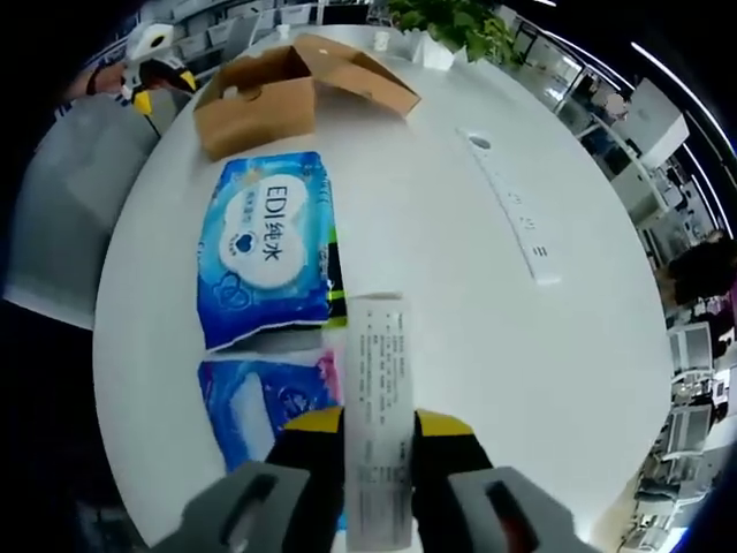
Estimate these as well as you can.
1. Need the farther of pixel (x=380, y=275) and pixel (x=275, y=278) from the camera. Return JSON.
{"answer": "pixel (x=380, y=275)"}
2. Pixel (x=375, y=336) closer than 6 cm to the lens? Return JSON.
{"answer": false}
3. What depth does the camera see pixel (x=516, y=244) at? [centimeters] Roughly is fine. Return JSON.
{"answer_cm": 25}
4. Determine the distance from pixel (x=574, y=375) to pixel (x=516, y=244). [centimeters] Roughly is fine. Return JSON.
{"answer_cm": 18}
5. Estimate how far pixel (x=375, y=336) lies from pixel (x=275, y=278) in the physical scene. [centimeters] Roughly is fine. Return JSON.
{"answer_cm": 10}
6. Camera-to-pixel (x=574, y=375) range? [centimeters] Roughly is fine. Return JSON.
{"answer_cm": 21}
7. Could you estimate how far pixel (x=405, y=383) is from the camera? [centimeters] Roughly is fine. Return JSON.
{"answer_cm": 9}
